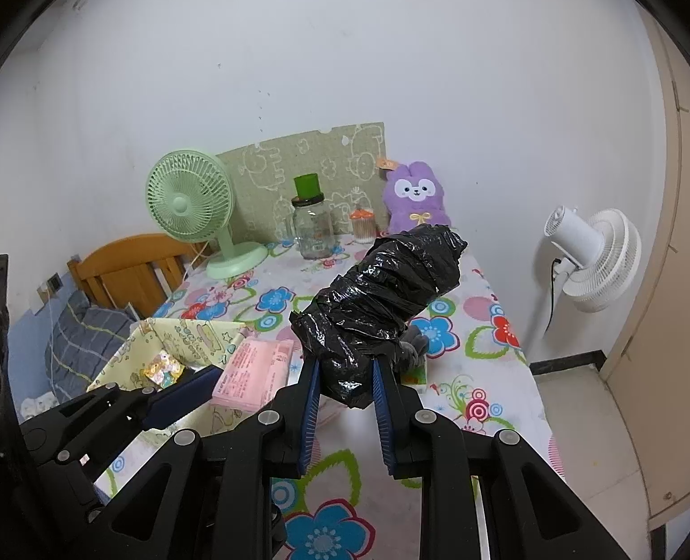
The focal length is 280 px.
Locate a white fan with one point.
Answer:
(594, 257)

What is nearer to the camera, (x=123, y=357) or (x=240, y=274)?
(x=123, y=357)

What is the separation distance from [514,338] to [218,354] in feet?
1.309

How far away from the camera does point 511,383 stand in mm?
267

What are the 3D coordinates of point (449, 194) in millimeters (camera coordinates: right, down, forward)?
(266, -222, 646)

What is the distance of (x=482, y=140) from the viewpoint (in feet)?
1.836

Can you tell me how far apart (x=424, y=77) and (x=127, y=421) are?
740 millimetres

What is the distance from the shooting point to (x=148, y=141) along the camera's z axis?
612mm

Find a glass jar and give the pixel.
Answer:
(313, 228)

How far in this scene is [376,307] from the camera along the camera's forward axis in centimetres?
12.6

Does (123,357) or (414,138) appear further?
(414,138)

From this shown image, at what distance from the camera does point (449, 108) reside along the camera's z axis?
1.747 feet

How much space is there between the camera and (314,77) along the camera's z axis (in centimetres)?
52.6

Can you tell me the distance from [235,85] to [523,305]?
1.079 meters

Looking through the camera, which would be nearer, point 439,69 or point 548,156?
point 439,69

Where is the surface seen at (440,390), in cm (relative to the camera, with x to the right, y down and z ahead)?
(10.9, 12.6, 28.5)

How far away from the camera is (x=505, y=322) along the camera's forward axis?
1.171ft

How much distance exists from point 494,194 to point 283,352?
685mm

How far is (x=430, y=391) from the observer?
286 mm

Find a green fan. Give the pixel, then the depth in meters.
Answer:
(191,207), 0.486 meters

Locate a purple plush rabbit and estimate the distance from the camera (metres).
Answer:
[415, 196], 0.559 metres
